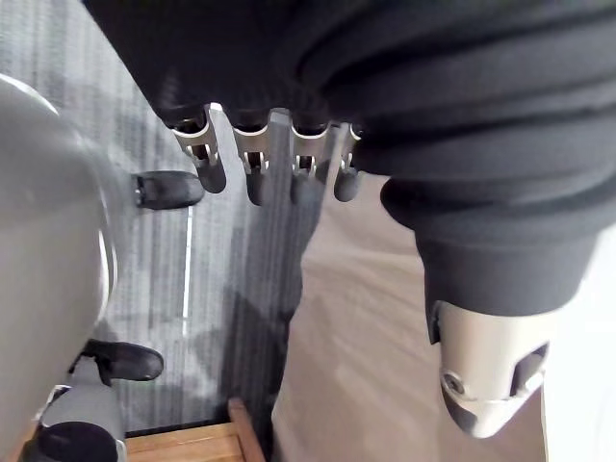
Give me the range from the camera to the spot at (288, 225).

67.4 cm.

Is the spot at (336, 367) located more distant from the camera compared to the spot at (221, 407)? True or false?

False.

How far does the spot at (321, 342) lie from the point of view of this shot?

47.7 cm.

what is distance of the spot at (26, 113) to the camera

15.8 cm.

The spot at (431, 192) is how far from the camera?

6.2 cm.

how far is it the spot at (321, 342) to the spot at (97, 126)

54.0 cm.

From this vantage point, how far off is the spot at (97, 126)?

51.5 cm.

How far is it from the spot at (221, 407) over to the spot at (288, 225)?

44.5 cm.

